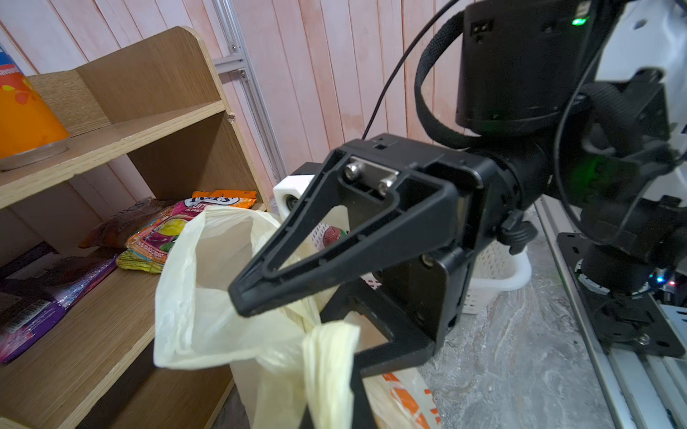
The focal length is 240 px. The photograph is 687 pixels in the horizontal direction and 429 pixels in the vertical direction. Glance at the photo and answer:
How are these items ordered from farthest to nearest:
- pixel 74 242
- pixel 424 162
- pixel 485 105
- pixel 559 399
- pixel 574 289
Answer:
pixel 74 242
pixel 574 289
pixel 559 399
pixel 485 105
pixel 424 162

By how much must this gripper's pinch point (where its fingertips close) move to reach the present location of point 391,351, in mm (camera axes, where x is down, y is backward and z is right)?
(13, -33, 30)

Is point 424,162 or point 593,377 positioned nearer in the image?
point 424,162

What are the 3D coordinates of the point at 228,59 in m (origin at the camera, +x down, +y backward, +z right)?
(-0.408, -0.648, -0.291)

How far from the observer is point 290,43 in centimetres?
64.4

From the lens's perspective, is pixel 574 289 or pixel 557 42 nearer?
pixel 557 42

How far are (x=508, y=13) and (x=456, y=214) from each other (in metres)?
0.093

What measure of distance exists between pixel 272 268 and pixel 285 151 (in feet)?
2.632

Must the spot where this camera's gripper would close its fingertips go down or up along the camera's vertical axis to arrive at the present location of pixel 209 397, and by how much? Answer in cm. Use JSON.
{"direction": "down", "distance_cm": 17.3}

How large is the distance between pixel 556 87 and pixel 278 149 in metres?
0.806

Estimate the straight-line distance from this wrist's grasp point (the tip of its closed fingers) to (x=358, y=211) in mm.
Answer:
61

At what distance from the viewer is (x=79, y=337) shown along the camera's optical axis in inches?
9.85

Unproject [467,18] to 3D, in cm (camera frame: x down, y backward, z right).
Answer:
(-9.9, -12.6, 6.8)

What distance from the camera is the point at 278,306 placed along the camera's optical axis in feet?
0.271

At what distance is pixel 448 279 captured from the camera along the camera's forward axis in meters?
0.103

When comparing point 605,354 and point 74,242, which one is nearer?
point 605,354

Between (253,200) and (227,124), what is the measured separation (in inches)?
4.30

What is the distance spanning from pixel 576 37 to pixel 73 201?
0.648 meters

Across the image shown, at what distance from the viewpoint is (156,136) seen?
242mm

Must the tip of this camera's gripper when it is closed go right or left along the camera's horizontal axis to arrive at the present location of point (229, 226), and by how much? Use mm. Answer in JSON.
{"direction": "left", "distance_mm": 63}

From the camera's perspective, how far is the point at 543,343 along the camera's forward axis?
312 millimetres

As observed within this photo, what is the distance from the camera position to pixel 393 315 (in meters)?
0.143

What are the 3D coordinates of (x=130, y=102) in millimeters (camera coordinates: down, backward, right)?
(-171, -368, -315)

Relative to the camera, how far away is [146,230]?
0.354 metres

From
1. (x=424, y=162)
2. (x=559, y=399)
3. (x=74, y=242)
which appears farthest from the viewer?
(x=74, y=242)

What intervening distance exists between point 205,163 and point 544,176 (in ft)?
1.385

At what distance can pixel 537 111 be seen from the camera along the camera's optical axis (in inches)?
4.70
